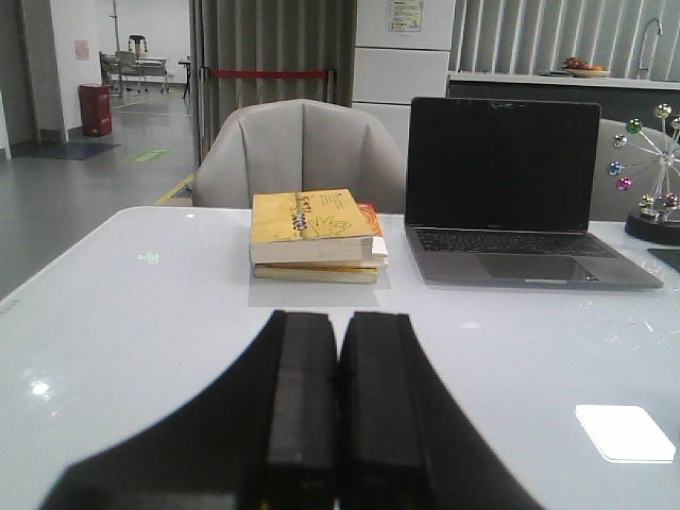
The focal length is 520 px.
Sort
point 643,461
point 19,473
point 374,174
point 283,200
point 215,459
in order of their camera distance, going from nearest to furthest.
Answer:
point 215,459 < point 19,473 < point 643,461 < point 283,200 < point 374,174

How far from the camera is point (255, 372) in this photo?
0.089 m

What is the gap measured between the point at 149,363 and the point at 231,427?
0.440m

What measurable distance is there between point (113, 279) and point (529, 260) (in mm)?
545

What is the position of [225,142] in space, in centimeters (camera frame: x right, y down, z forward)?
(-25.2, -19.4, 114.1)

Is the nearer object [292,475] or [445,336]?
[292,475]

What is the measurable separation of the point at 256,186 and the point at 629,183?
0.740 meters

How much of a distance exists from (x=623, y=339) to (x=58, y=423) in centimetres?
52.8

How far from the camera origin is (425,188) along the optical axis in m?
0.840

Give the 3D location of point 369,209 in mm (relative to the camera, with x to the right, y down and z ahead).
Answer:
(45, -34, 826)

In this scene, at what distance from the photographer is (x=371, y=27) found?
3.225m

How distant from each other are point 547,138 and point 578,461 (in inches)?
22.68

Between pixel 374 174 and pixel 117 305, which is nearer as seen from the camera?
pixel 117 305

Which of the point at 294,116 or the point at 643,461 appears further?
the point at 294,116

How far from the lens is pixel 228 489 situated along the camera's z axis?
60 mm

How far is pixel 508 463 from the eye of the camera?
1.218ft

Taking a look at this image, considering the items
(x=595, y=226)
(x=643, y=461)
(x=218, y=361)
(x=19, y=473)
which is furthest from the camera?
(x=595, y=226)

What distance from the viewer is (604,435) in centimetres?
40.4

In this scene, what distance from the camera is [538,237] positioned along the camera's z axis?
0.821m

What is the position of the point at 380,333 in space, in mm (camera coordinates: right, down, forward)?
(8, 20, 103)

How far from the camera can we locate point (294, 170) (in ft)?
3.999

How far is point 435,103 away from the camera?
817 millimetres

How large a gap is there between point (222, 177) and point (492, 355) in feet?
2.507
